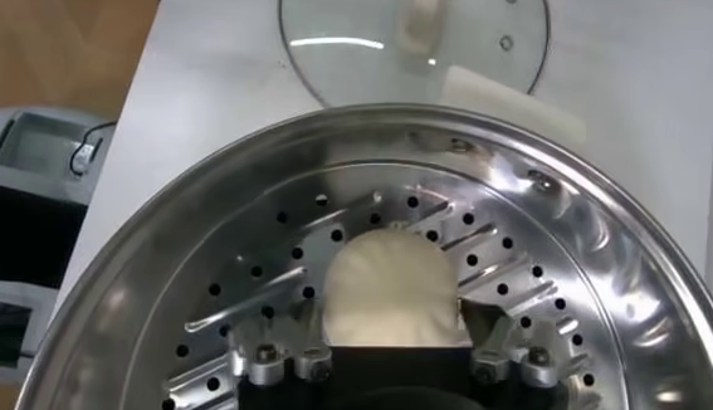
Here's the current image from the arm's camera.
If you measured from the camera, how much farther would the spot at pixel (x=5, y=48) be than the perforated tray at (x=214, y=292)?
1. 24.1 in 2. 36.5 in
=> 2.
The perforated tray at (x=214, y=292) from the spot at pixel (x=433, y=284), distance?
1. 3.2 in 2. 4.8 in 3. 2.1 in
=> 2.
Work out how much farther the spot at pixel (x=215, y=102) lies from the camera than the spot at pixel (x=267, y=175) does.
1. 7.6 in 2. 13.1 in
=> 1.
